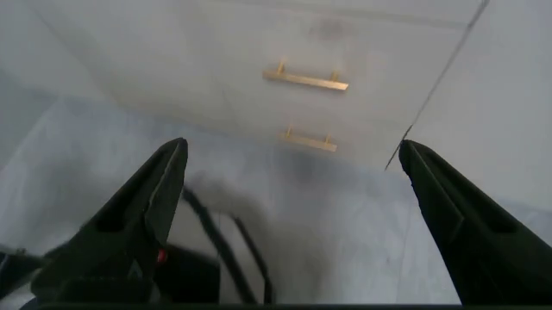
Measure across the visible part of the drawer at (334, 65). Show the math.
Actual size ≈ 35.5 cm
Endpoints: (215, 50), (437, 78)
Size in the image = √((437 − 215)² + (78 − 50)²) = 224 px
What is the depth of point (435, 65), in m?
0.372
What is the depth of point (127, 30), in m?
0.526
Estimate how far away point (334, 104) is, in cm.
51.6
